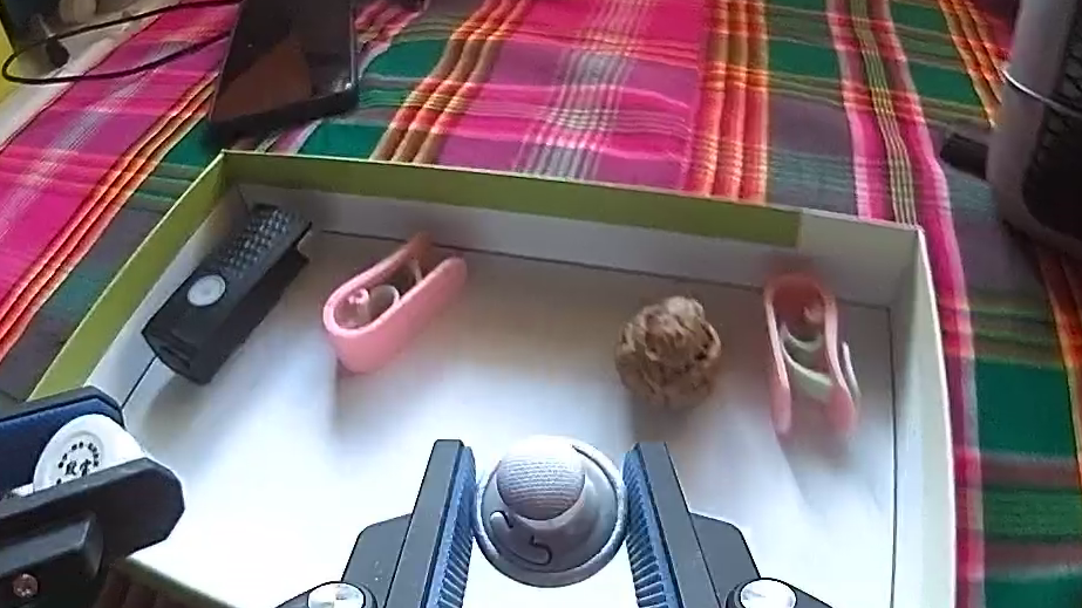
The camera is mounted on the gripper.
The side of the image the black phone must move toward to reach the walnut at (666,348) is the right.
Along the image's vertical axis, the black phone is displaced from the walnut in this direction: up.
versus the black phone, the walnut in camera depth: closer
